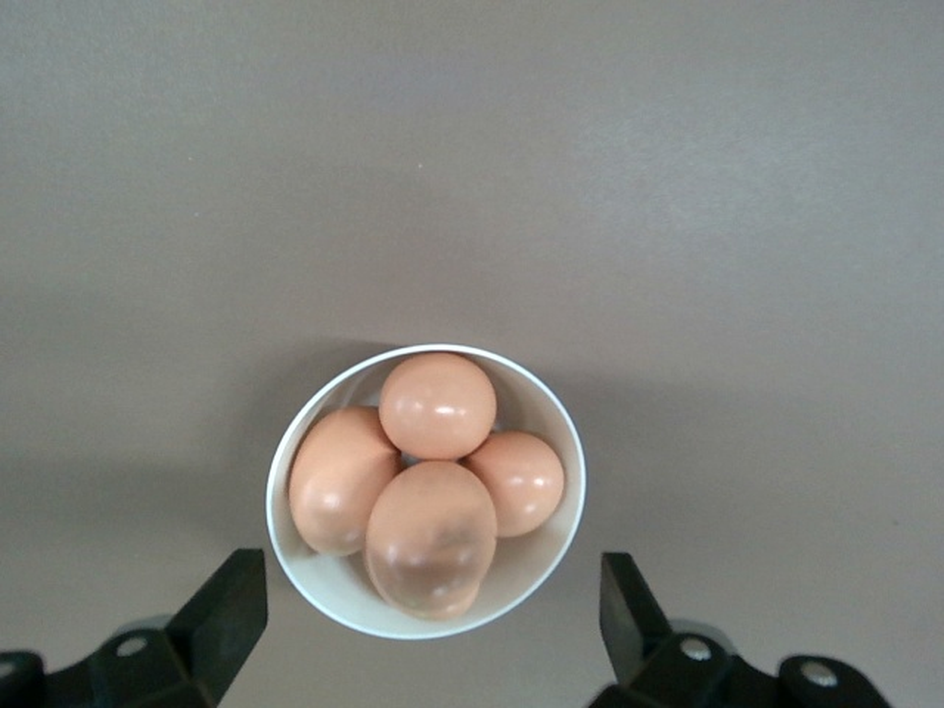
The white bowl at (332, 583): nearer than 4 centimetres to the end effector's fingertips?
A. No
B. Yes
A. No

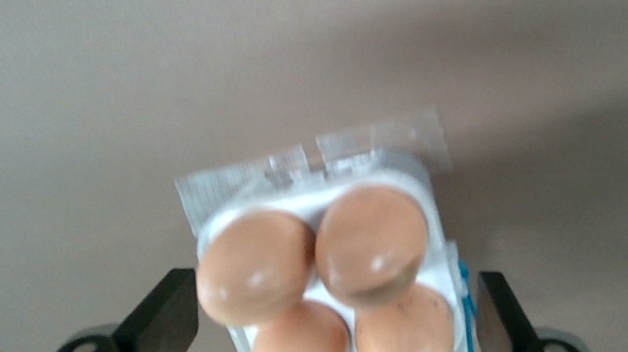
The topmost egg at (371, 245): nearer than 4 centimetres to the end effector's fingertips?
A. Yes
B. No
A. Yes

